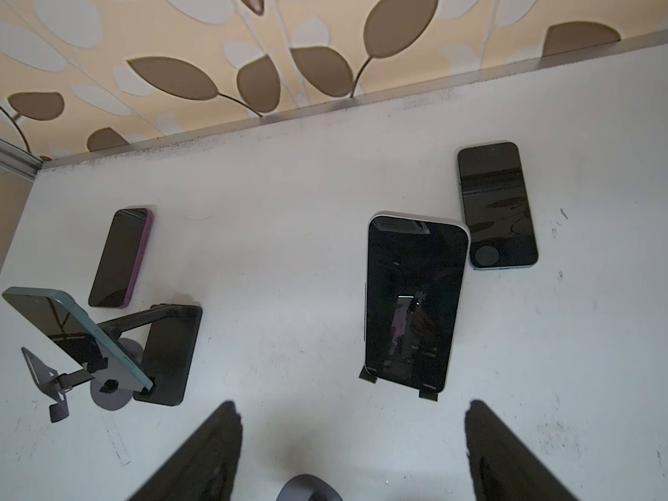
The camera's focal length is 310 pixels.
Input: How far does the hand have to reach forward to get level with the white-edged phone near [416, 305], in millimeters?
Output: 132 millimeters more.
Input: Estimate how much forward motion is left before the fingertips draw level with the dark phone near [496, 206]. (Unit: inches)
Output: Around 11.1 inches to go.
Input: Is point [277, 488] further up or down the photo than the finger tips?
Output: Point [277, 488] is further down in the photo.
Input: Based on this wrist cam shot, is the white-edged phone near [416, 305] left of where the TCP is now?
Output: no
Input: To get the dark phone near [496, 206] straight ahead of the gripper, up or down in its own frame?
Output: In the end effector's frame, pointing straight at the dark phone near [496, 206] requires the gripper to move down.
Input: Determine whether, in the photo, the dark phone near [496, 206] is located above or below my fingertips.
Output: The dark phone near [496, 206] appears above the fingertips in the photo.
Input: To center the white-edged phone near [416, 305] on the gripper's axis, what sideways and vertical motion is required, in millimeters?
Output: Move the gripper 51 millimeters right and 57 millimeters down.
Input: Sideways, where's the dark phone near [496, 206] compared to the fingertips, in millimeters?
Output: From here, 171 millimeters right.
